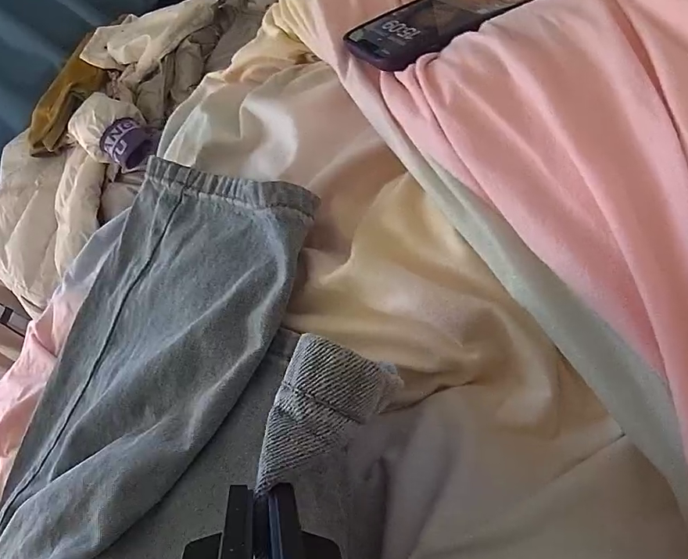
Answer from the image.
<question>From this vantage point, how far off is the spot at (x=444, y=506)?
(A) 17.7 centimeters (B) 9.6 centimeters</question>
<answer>A</answer>
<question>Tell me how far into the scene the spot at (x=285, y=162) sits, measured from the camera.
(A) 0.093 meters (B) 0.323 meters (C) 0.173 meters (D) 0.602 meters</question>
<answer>B</answer>
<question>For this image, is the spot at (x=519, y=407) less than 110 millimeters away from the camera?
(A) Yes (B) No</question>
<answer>B</answer>
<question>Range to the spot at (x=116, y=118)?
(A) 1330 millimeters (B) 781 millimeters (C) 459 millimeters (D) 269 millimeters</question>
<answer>B</answer>
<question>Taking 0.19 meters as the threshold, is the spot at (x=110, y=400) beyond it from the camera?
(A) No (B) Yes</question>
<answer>B</answer>
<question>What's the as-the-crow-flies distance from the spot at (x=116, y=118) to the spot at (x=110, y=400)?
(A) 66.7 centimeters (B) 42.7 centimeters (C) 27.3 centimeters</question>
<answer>A</answer>
